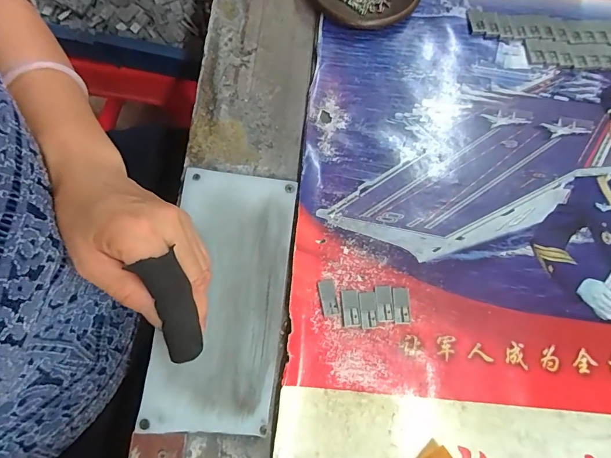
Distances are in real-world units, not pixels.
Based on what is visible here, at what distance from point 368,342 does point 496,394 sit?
0.104m

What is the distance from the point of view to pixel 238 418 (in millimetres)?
280

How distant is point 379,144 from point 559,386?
242 millimetres

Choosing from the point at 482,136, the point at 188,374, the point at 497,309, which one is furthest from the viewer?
the point at 482,136

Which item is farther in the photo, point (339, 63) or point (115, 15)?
point (115, 15)

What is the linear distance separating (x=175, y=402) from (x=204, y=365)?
0.102 feet

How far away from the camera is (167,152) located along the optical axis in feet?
1.627

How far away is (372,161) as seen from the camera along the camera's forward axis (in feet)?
1.139

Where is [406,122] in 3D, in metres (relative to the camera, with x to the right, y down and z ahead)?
(0.093, -0.098, 0.360)

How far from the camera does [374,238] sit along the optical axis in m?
0.327

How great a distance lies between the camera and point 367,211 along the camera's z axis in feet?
1.100

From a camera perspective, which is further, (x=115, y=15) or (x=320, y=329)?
(x=115, y=15)

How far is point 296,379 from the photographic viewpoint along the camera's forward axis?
0.292 metres

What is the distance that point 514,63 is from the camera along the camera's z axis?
38.2 centimetres

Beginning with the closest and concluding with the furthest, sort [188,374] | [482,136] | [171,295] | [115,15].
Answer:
[171,295]
[188,374]
[482,136]
[115,15]

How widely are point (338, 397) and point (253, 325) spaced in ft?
0.273

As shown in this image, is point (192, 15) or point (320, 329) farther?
point (192, 15)

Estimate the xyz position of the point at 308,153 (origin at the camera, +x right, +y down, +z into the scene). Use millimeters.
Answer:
(3, -66, 341)

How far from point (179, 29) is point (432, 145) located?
0.392 metres

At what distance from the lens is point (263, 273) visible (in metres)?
0.308

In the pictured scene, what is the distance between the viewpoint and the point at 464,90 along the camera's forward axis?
14.67 inches

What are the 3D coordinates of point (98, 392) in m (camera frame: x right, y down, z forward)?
(-0.177, 0.140, 0.336)

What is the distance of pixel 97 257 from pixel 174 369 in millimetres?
104
